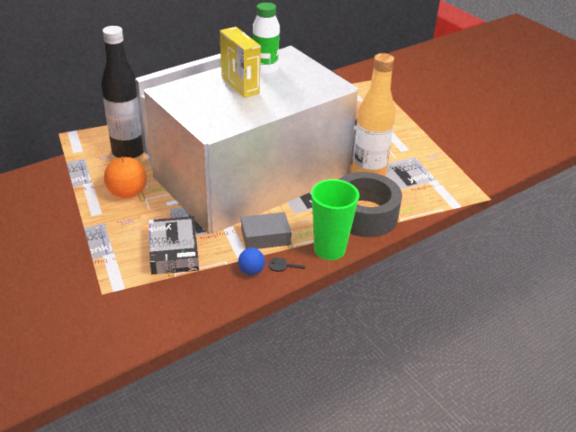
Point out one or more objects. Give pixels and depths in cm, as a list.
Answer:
- box (240, 61): 105.8 cm
- block (265, 230): 106.5 cm

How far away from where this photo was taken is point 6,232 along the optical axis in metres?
1.081

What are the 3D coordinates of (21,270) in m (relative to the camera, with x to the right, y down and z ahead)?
(-0.390, 0.080, 1.019)

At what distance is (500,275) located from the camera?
2360mm

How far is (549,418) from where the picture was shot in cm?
192.6

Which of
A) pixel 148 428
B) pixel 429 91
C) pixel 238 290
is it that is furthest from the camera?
pixel 148 428

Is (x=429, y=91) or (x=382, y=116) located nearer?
(x=382, y=116)

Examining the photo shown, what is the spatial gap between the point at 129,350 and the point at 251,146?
1.130ft

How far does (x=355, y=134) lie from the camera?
3.838ft

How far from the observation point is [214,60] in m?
1.216

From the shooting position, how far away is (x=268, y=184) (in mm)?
1111

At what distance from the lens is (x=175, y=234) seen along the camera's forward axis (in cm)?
105.0

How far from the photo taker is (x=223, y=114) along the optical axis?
1.050 m

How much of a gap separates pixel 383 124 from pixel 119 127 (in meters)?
0.452

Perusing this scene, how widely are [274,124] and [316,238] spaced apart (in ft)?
0.594

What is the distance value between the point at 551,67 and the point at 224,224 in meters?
0.914

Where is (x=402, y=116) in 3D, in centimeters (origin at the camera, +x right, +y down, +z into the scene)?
(22.8, -19.8, 138.9)

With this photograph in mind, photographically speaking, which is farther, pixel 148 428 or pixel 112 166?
pixel 148 428
